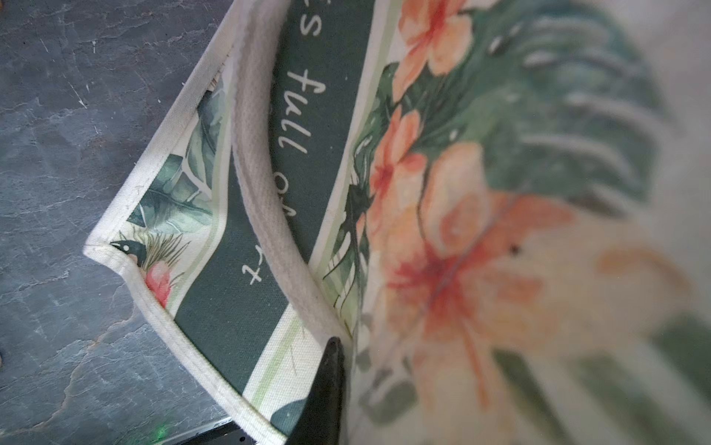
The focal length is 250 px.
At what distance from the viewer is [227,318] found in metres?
0.17

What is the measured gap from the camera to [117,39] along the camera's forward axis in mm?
203

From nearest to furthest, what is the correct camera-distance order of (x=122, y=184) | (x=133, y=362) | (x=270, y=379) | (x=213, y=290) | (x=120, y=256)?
(x=270, y=379) < (x=213, y=290) < (x=120, y=256) < (x=122, y=184) < (x=133, y=362)

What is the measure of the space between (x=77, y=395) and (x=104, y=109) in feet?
0.82

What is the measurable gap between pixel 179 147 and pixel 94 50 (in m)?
0.11

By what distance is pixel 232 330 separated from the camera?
0.17 metres

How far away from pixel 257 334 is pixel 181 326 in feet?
0.24

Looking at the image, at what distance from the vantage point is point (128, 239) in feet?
0.65

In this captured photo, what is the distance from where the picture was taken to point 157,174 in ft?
0.63

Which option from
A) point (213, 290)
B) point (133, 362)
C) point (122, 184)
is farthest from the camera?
point (133, 362)

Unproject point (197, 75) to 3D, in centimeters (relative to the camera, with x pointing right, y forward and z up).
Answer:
(-11.8, 18.7, 10.0)

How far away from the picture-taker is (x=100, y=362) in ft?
0.77

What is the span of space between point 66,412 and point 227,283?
0.23 metres

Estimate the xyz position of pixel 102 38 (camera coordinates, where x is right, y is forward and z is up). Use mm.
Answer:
(-204, 200, 134)

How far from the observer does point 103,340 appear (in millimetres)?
234

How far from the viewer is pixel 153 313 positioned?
0.639ft

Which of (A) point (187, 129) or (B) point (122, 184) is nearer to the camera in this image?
(A) point (187, 129)

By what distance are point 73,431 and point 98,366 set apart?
64 mm

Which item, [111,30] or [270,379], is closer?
[270,379]

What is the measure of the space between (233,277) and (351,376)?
0.423 ft

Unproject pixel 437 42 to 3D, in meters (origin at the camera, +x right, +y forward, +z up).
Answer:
(0.024, 0.071, 0.047)

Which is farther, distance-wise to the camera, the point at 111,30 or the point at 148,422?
the point at 148,422

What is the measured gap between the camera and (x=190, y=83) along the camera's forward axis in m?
0.19
